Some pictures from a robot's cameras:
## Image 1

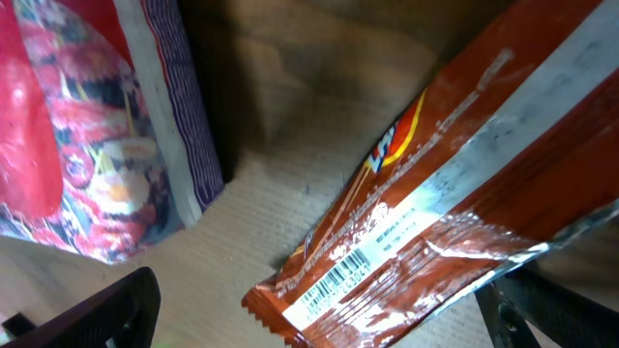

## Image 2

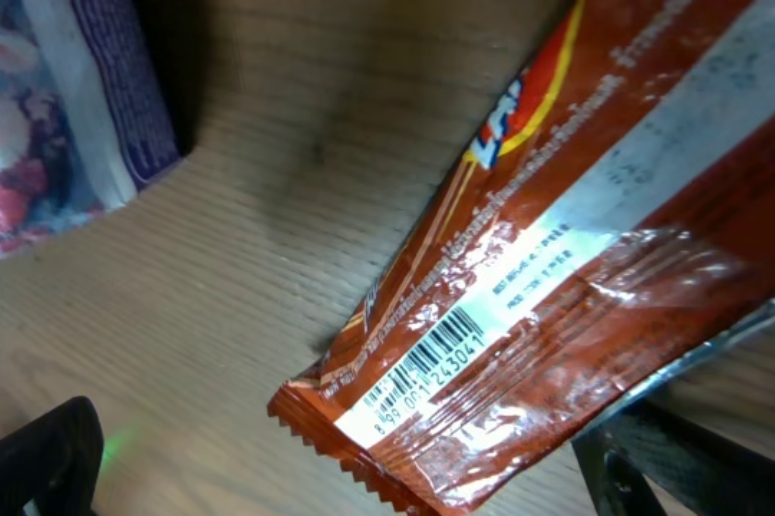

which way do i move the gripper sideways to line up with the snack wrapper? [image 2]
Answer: right
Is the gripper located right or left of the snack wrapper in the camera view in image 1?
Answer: left
